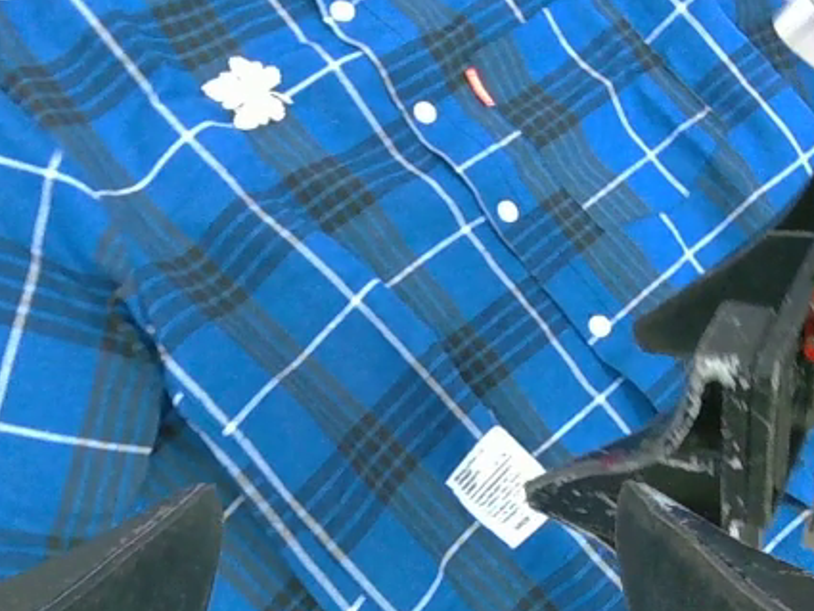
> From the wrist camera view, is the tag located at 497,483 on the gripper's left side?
no
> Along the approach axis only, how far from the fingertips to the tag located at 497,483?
approx. 13.1 cm
